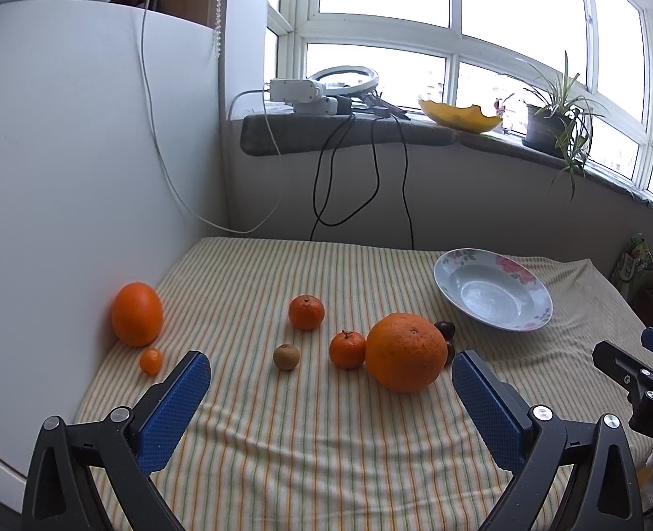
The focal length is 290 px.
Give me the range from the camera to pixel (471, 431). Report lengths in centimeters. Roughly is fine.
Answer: Around 20 centimeters.
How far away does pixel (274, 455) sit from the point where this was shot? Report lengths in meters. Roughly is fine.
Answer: Around 0.18 meters.
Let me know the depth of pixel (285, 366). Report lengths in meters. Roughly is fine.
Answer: Around 0.26 meters.
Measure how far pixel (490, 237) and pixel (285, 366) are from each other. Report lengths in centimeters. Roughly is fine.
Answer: Around 56 centimeters.
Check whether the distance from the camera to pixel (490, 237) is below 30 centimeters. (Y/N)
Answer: N.
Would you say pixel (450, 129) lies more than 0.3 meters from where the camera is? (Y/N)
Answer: Y.
